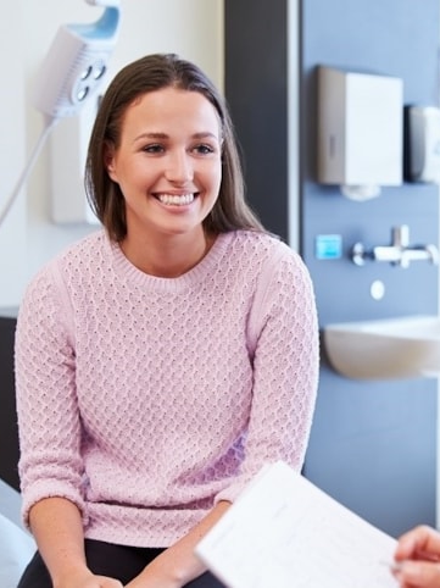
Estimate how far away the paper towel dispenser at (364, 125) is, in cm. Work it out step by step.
Edge pixels: (359, 72), (359, 201)
Real size ≈ 33.1 cm
Size in pixels = 201 - 72 = 129 px
Focal length ≈ 1020 px
Depth = focal length × real size / size in pixels = 1020 × 33.1 / 129 = 261.7 cm
